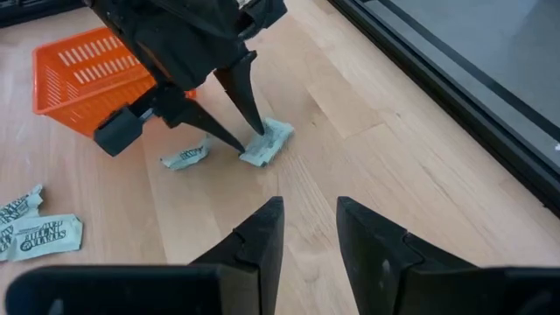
Along the gripper's forward direction, how far do the fingertips have left to the paper at [178, 162]? In centimeters, please. -> 15.6
In the image from the wrist camera, what shift lines the gripper up on the orange bin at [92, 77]? In centimeters, please. Use signs: + is right and down. -> -24.1, -2.9
Sideways move to line up with the paper at [178, 162], please. In centimeters, please. Positive means right. -> -11.0
18 centimeters forward along the gripper axis — would that still leave it short of the orange bin? Write 1 for yes and 0 for no. -> 1
